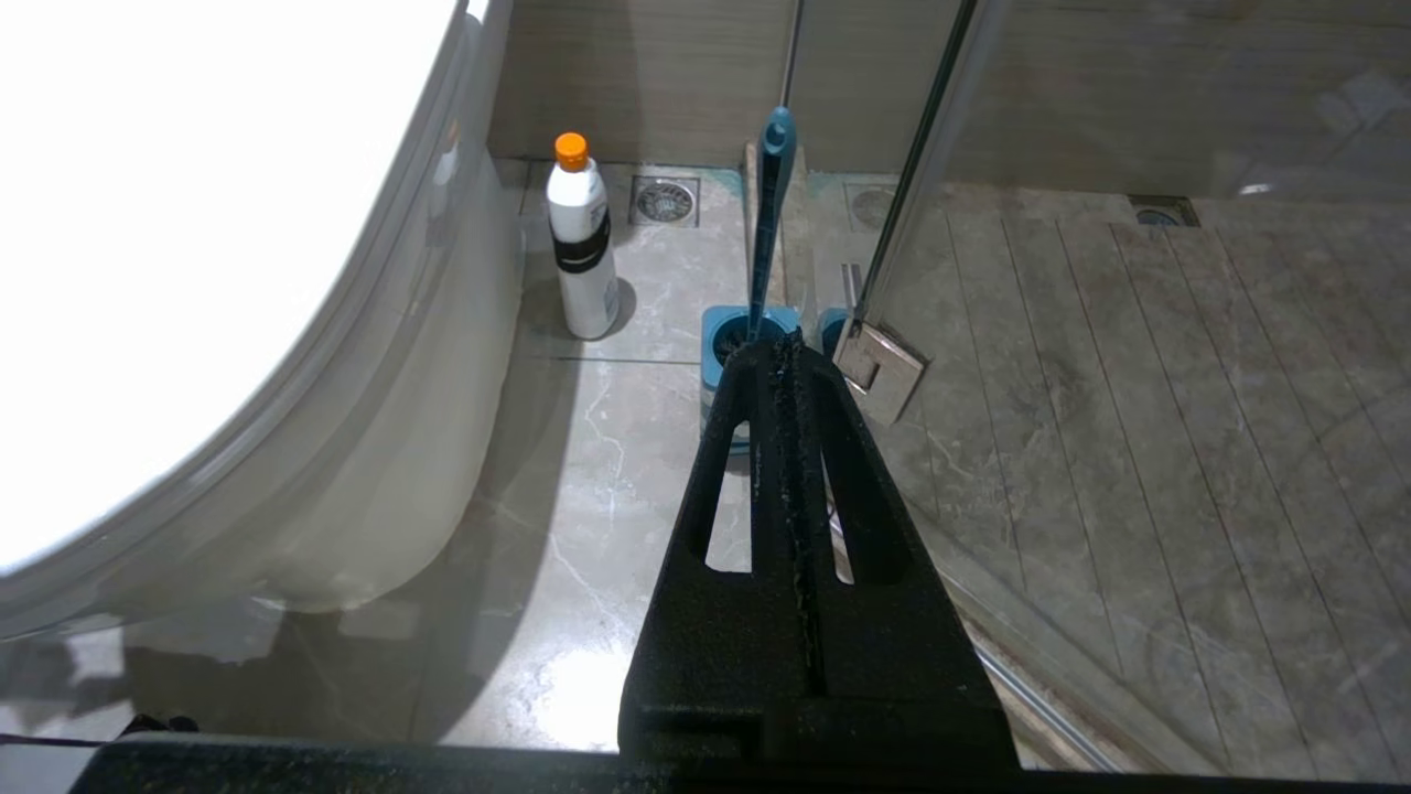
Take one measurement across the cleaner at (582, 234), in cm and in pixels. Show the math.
Physical span ~ 5.6 cm
Endpoints: (554, 239), (609, 231)
Span in pixels = sqrt((609 - 554)**2 + (239 - 231)**2) = 56 px
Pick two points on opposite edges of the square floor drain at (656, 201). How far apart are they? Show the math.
Physical span ~ 8.6 cm
Endpoints: (631, 200), (697, 203)
Span in pixels = sqrt((697 - 631)**2 + (203 - 200)**2) = 66 px
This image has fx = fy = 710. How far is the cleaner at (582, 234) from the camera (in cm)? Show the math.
Distance from the camera = focal length * physical span / span in pixels = 710 * 5.6 / 56 = 71.0 cm
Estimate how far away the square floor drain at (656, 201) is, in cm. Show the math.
Distance from the camera = focal length * physical span / span in pixels = 710 * 8.6 / 66 = 92.5 cm
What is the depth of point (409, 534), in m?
0.622
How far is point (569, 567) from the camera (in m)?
0.687
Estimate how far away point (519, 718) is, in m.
0.618
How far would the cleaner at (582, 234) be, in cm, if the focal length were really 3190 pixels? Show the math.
Distance from the camera = focal length * physical span / span in pixels = 3190 * 5.6 / 56 = 319.0 cm
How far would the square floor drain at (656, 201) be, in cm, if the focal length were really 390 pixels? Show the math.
Distance from the camera = focal length * physical span / span in pixels = 390 * 8.6 / 66 = 50.8 cm
